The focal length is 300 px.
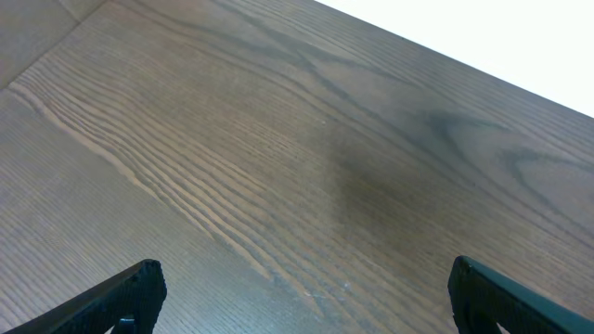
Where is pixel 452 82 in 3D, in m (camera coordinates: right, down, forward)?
(0.194, -0.108, 0.378)

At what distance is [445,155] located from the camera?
342 millimetres

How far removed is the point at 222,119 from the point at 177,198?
0.110 m

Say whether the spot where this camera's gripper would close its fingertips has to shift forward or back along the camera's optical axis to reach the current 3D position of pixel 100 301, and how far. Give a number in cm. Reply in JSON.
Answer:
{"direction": "back", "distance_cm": 2.4}

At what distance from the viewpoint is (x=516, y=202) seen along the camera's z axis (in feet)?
1.042

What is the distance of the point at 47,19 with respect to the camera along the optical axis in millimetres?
440

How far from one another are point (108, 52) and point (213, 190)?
277 millimetres

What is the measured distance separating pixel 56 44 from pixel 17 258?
12.24 inches

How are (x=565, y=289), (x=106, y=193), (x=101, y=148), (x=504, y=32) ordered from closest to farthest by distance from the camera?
(x=565, y=289)
(x=504, y=32)
(x=106, y=193)
(x=101, y=148)

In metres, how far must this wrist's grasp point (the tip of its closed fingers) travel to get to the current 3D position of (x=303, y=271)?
0.221

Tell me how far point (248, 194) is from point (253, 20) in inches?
10.35

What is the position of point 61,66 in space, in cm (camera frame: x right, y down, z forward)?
(-33.9, -14.5, 42.6)

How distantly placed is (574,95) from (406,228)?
0.798 feet

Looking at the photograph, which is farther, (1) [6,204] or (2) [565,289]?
(1) [6,204]

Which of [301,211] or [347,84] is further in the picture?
[347,84]

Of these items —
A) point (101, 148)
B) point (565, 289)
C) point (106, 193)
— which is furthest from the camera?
point (101, 148)

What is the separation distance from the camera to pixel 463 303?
0.082 meters

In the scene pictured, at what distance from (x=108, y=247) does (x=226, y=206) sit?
0.135 meters

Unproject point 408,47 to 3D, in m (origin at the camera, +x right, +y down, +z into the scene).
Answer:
(0.147, -0.161, 0.401)

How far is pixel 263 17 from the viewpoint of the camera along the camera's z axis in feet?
1.436

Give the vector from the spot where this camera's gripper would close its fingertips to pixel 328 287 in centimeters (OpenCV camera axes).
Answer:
(3.0, 8.4, 20.2)

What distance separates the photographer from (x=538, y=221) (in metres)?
0.309

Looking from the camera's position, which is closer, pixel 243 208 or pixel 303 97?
pixel 243 208

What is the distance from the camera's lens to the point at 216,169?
1.153ft

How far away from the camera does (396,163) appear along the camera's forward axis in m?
0.342

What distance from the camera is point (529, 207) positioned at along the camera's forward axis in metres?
0.315

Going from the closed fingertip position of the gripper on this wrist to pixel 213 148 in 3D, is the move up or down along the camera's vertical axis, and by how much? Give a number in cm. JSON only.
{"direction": "up", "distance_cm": 5.7}
